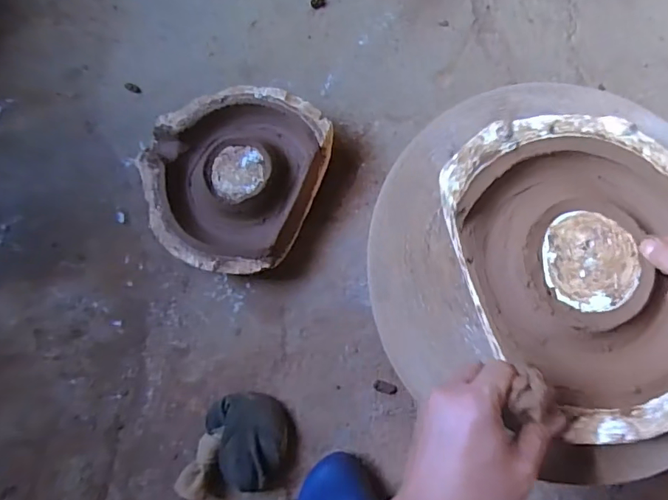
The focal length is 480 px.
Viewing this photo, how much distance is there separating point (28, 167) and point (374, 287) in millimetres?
699

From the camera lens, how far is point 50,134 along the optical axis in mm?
893

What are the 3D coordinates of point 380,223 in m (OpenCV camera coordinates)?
(0.051, -0.030, 0.494)

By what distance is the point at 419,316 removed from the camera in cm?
47.6

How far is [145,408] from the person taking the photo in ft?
2.575

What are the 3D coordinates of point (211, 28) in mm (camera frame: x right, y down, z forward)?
(-225, -424, 920)

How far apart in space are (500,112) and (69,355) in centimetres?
71.7

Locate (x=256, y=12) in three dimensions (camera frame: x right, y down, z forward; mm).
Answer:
(-141, -454, 903)

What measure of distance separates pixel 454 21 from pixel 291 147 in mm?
402

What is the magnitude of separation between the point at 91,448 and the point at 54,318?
0.656 feet

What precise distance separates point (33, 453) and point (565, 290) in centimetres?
78.0

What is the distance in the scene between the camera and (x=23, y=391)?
0.827m

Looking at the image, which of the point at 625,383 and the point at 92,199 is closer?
the point at 625,383

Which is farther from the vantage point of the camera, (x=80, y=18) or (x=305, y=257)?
(x=80, y=18)

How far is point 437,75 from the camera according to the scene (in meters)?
0.826

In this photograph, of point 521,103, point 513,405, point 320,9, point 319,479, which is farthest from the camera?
point 320,9

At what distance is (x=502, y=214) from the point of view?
1.458 ft

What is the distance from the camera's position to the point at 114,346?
810mm

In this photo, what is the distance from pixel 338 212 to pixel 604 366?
48.7 cm

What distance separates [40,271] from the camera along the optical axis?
85.5 cm

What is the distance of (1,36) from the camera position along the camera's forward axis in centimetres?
95.8

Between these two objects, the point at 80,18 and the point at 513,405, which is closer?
the point at 513,405

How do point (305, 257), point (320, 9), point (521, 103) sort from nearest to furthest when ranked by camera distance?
point (521, 103) → point (305, 257) → point (320, 9)
